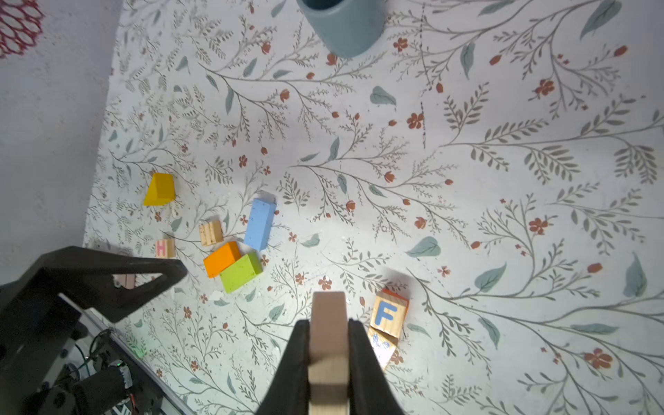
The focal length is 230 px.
Question: Hey, which is nearer the camera, pixel <332, 302> or pixel <274, 95>?
Answer: pixel <332, 302>

Question: Between the tan block @ <328, 309> and pixel <274, 95>, what's the distance? (Unit: cm) Leave out the unit.
Answer: 29.7

Question: the camera and the tan block @ <328, 309> less than 21 cm apart?
Answer: Yes.

Question: What's the distance to pixel <231, 220> from the camera position? (Unit: cm) Leave out the unit.
Answer: 34.3

Question: Judging by depth only, is pixel <229, 205> nearer to the viewer than pixel <378, 199>?
Answer: No.

Question: Distance between pixel <159, 154> and pixel <378, 199> please
(Unit: cm) Leave out the unit.
Answer: 39.5

